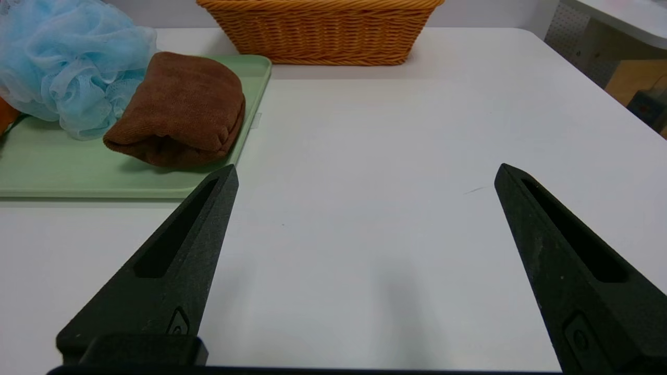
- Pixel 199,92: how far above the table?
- Roughly 0.06 metres
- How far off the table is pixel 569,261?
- Roughly 0.12 metres
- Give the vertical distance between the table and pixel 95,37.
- Roughly 0.08 metres
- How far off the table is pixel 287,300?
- Roughly 0.00 metres
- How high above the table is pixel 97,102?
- Roughly 0.04 metres
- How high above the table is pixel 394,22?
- Roughly 0.06 metres
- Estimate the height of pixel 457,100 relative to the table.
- Roughly 0.00 metres
